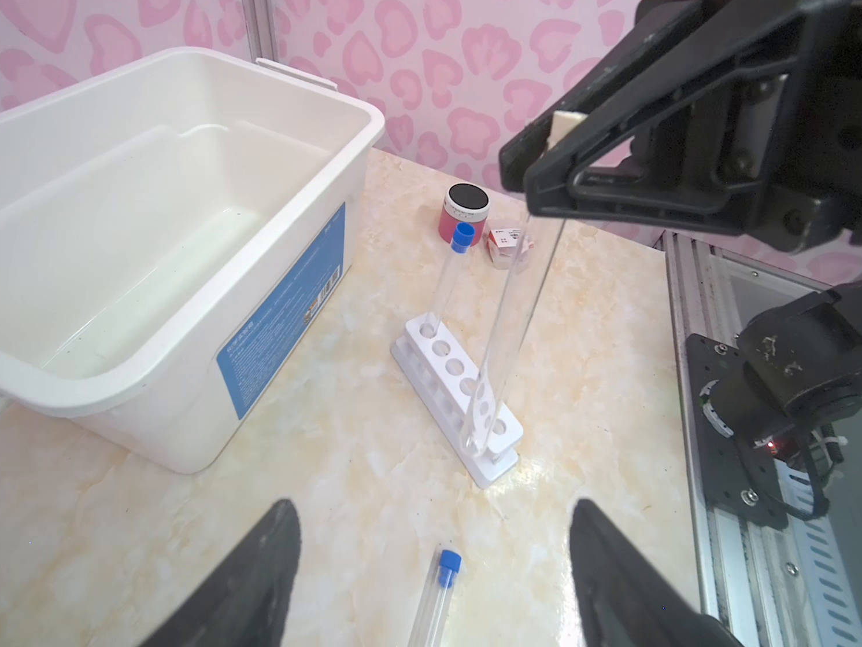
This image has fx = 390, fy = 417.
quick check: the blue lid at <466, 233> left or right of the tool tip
Right.
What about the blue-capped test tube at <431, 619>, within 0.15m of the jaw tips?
No.
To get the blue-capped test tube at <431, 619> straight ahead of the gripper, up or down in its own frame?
Down.
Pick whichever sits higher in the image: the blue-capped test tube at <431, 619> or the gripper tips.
The gripper tips.
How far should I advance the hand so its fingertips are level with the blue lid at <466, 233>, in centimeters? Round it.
22cm.
